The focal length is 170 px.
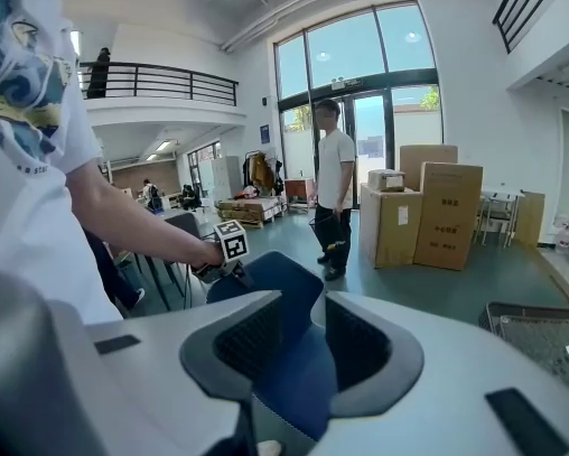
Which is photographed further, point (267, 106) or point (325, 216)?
point (267, 106)

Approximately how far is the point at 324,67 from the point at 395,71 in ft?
5.282

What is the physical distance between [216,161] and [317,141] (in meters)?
3.228

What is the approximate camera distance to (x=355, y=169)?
326.3cm

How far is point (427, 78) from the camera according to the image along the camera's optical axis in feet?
5.543

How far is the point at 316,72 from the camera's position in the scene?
114.86 inches

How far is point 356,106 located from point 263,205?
280.2 cm

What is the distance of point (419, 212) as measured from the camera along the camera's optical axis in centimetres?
137.0

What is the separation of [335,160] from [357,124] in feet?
7.833

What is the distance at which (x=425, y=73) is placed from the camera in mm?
1664

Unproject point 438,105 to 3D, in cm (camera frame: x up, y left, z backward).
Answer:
(218.4, -274.2, -183.6)

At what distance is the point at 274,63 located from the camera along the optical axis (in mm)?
3328

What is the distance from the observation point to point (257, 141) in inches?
168.35

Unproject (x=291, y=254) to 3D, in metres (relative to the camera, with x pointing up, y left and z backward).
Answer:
(-0.360, -0.093, -2.251)

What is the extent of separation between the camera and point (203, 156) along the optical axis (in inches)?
244.66

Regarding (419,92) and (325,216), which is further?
(419,92)

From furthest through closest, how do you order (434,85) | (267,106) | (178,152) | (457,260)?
1. (178,152)
2. (267,106)
3. (434,85)
4. (457,260)
